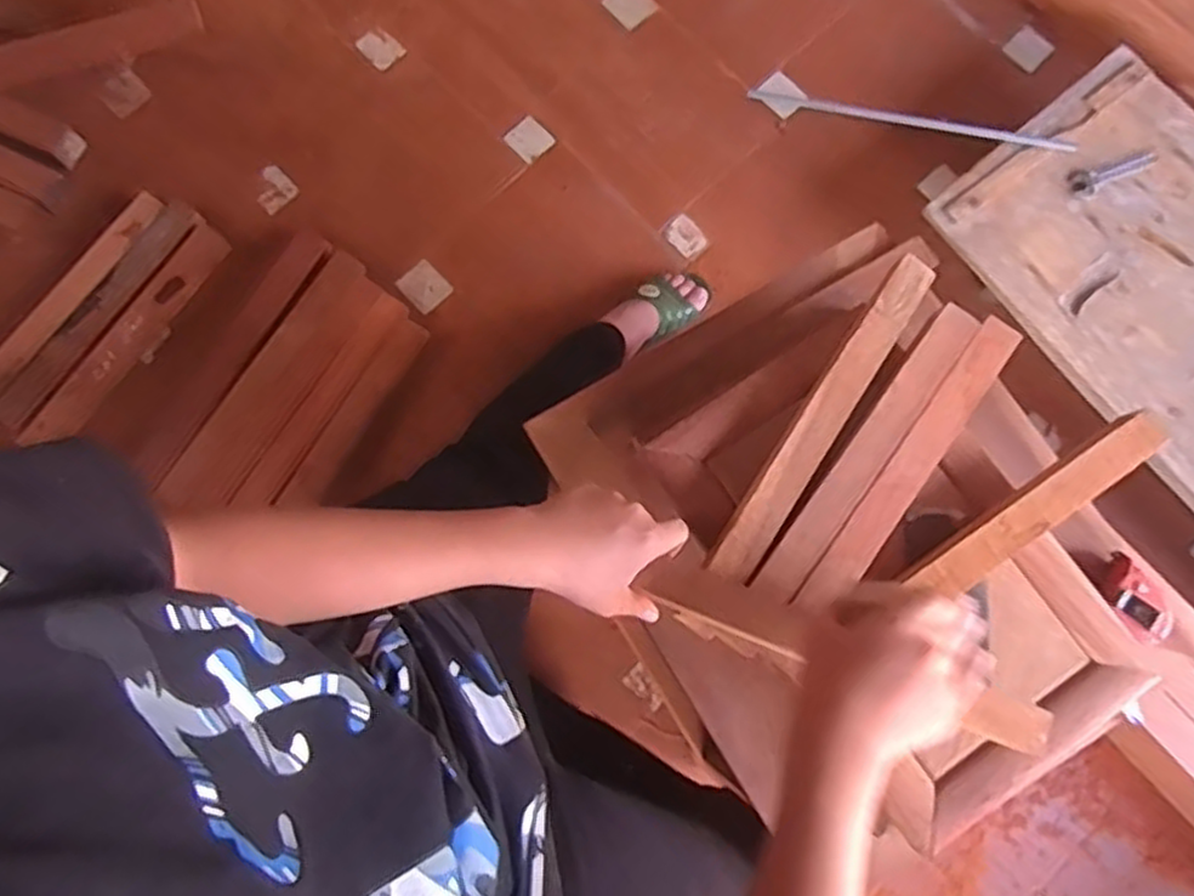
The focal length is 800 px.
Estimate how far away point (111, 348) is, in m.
1.207
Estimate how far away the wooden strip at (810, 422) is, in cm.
63.9
